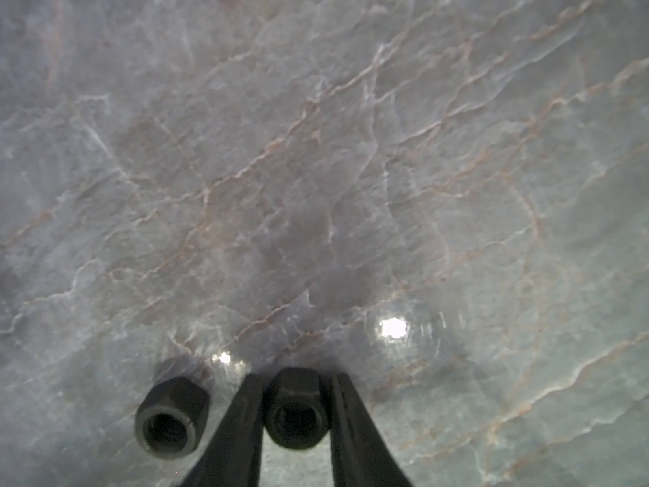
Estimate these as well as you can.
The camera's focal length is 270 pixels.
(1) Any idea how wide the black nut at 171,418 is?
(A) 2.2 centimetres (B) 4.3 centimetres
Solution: (A)
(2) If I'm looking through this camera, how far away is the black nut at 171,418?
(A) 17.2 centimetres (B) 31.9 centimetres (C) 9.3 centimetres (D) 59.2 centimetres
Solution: (C)
